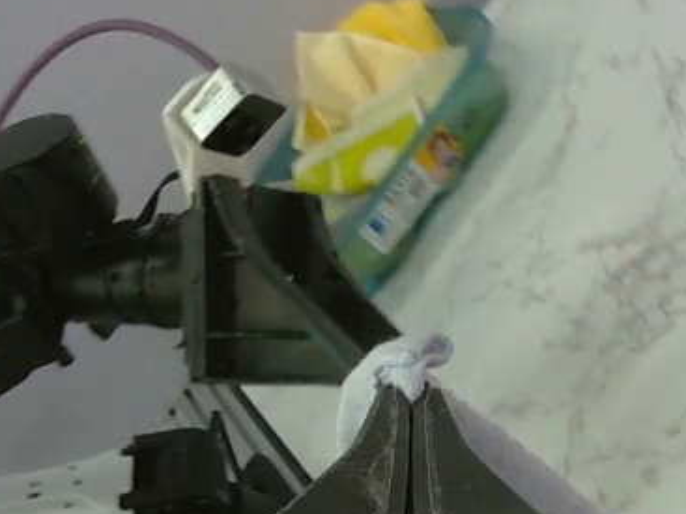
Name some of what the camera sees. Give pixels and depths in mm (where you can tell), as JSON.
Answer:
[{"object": "towel", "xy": [399, 359]}, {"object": "tub", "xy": [436, 159], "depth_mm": 677}]

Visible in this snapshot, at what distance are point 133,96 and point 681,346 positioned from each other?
58.8 cm

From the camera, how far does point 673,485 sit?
0.40 metres

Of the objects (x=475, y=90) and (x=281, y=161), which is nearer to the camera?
(x=475, y=90)

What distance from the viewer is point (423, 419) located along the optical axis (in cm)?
12.0

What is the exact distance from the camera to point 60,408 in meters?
0.84

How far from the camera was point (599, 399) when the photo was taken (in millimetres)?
469

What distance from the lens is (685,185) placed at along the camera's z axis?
20.08 inches

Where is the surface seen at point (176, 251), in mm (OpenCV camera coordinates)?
(-81, -2, 373)

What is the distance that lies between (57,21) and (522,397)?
1.834 feet

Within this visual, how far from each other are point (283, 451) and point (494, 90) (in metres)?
0.40

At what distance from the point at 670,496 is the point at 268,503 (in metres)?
0.33

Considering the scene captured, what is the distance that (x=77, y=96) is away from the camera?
0.76 meters

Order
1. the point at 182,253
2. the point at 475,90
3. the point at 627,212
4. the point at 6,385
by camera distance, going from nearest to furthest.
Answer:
the point at 182,253, the point at 6,385, the point at 627,212, the point at 475,90

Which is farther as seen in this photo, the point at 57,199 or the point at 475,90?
the point at 475,90

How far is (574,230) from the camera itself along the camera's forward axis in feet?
1.86

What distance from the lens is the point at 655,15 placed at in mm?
634

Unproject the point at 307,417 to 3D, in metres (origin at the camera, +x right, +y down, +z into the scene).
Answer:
(-0.033, 0.153, 0.696)
